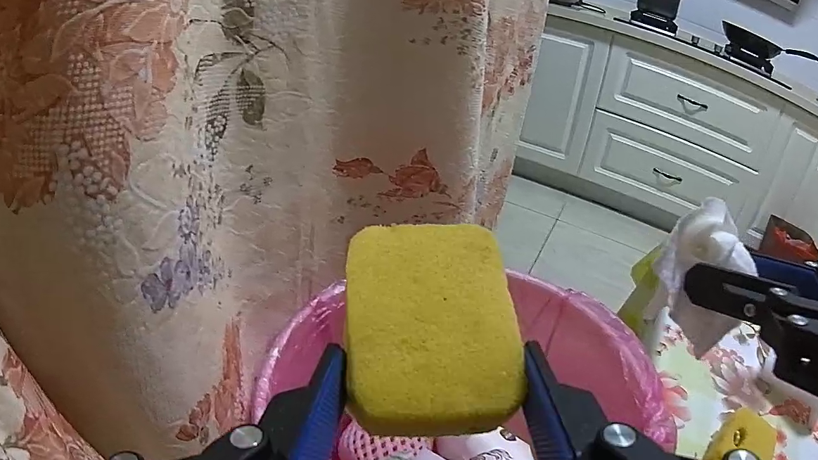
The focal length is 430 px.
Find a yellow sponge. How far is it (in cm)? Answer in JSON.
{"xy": [432, 335], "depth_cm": 11.4}
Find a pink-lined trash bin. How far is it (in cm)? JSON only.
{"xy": [593, 351], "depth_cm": 28.5}
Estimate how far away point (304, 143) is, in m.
0.238
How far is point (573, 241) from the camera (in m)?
1.563
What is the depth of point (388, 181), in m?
0.316
